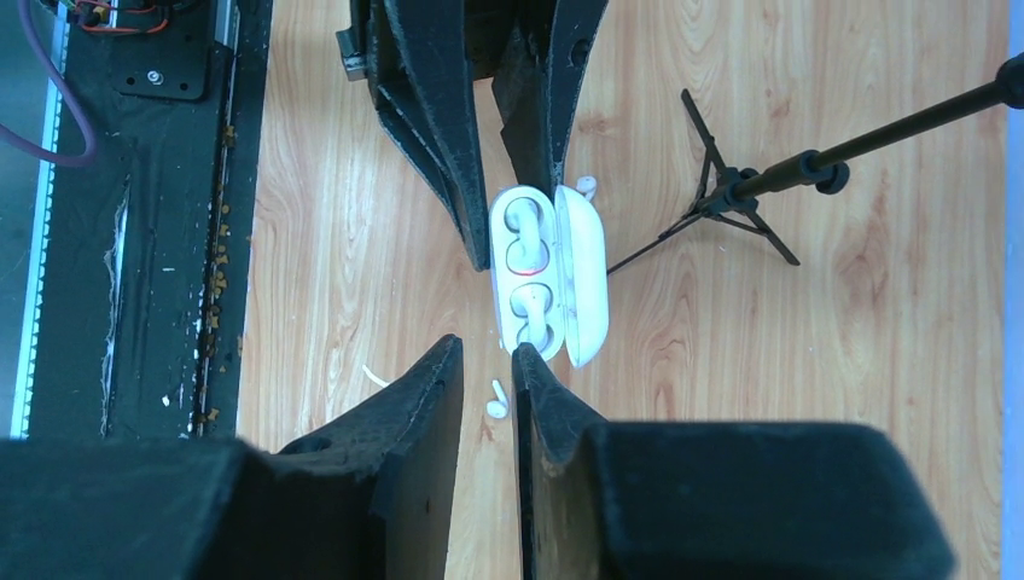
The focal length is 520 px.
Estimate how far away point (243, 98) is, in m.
0.439
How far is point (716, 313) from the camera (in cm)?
46.9
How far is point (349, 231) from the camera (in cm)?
43.5
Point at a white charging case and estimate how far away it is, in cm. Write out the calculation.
Position in the image: (570, 280)
Edge pixels: (547, 199), (552, 357)
Size in the image = √((552 − 547)² + (357 − 199)²) = 158 px
Physical size ≈ 5.8 cm
Distance = focal length × physical size ÷ size in the image = 520 × 5.8 ÷ 158 = 19.1 cm
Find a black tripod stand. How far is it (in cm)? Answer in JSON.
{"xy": [819, 169], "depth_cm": 31.2}
